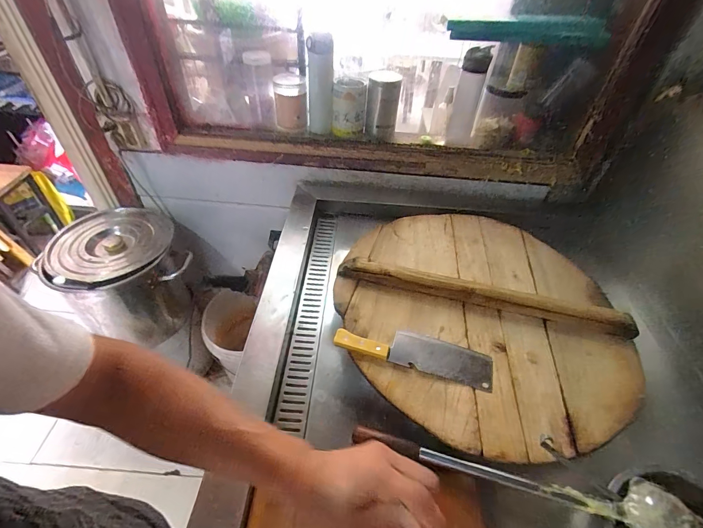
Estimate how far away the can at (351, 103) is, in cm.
91.1
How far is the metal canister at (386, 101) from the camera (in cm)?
89.6
